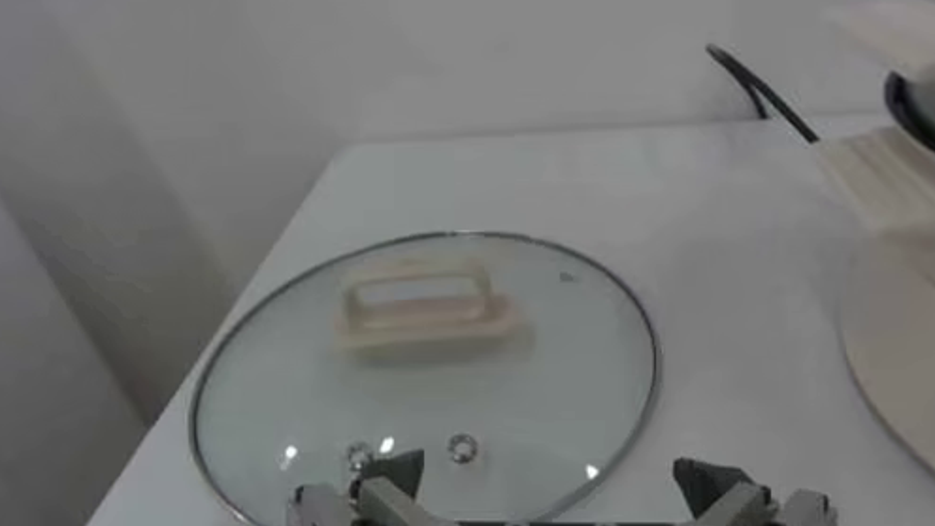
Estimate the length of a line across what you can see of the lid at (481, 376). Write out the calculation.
True span ≈ 27.5 cm
Opposite edges: (195, 398), (659, 363)
Span in the image = √((659 - 195)² + (398 - 363)²) = 465 px
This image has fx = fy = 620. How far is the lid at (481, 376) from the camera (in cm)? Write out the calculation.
Depth = focal length × true span / span in the image = 620 × 27.5 / 465 = 36.7 cm
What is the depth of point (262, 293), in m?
0.45
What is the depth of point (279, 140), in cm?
66.0
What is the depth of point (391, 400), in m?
0.35
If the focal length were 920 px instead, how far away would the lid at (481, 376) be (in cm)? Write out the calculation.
Depth = focal length × true span / span in the image = 920 × 27.5 / 465 = 54.4 cm
